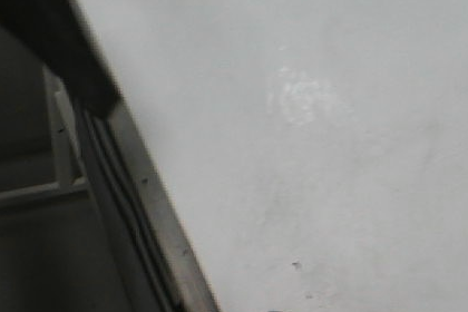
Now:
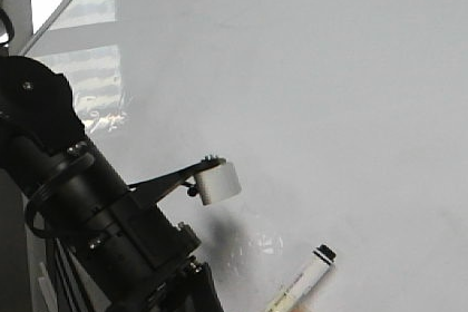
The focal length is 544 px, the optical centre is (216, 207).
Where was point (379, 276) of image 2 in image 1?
out of view
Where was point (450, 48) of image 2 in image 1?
out of view
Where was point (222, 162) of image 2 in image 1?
moved
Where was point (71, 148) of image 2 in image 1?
moved
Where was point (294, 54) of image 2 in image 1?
out of view
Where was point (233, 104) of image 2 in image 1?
out of view
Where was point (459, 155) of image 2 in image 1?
out of view
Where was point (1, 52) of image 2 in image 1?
moved
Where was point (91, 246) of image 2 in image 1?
moved
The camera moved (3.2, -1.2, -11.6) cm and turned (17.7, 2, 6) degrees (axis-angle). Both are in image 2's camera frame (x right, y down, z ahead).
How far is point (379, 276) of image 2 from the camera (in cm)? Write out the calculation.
In image 1: out of view, so can't triangulate
Depth by eye: about 35.9 cm
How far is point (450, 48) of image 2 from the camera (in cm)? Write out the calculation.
In image 1: out of view, so can't triangulate
Depth by eye: about 37.8 cm
